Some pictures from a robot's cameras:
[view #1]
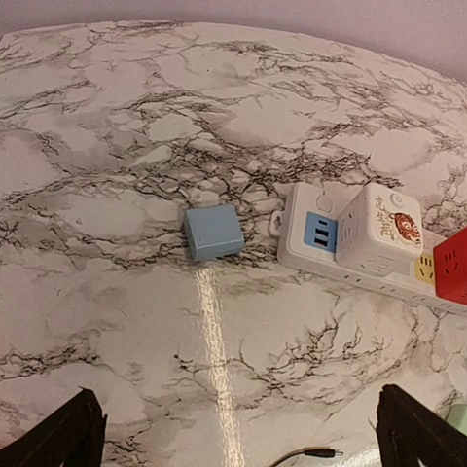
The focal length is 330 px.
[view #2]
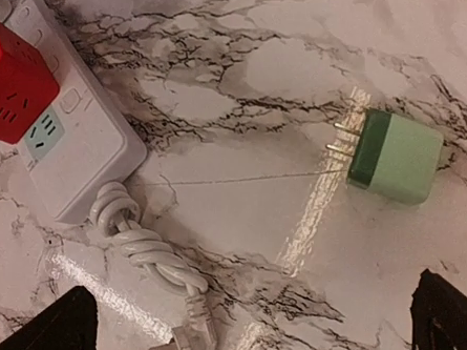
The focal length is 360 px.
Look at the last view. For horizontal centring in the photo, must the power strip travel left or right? right
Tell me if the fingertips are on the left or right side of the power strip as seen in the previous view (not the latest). left
